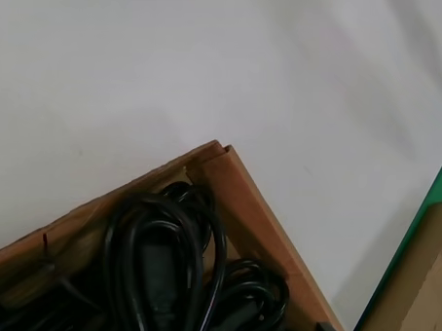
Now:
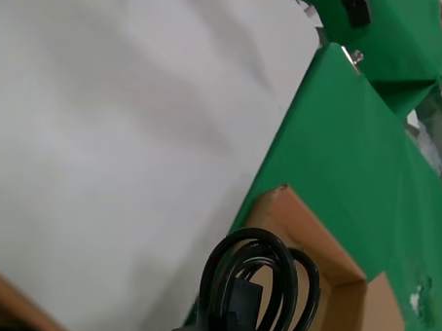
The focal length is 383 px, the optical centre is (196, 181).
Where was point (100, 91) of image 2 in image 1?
[315, 70]
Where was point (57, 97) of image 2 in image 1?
[284, 70]
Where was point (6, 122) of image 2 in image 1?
[247, 84]
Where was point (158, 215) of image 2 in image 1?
[352, 199]
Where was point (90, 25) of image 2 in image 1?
[310, 8]
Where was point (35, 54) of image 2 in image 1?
[270, 26]
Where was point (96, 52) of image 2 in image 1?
[314, 33]
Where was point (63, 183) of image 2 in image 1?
[284, 150]
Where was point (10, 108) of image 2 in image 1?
[250, 72]
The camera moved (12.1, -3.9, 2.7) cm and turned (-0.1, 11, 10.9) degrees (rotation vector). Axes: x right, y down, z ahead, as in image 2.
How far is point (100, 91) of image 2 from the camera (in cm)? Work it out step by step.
Same point in image 1: (315, 70)
Lens distortion: small
Corrected for the turn = (315, 70) rotated by (0.1, -11, -10.9) degrees = (216, 60)
Shift in x = 216 − 100 = 116 px
Pixels from centre = 216 − 196 = 20 px
Depth = (focal length × move right − pixels from centre × move ahead) ÷ shift = (383 × 12.1 − 20 × 2.7) ÷ 116 = (4634.3 − 54) ÷ 116 = 4580.3 ÷ 116 = 39.5 cm
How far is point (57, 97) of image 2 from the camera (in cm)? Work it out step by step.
Same point in image 1: (284, 70)
Lens distortion: small
Corrected for the turn = (284, 70) rotated by (0.1, -11, -10.9) degrees = (187, 64)
Shift in x = 187 − 57 = 130 px
Pixels from centre = 187 − 196 = -9 px
Depth = (focal length × move right − pixels from centre × move ahead) ÷ shift = (383 × 12.1 − (-9) × 2.7) ÷ 130 = (4634.3 − (-24.3)) ÷ 130 = 4658.6 ÷ 130 = 35.8 cm
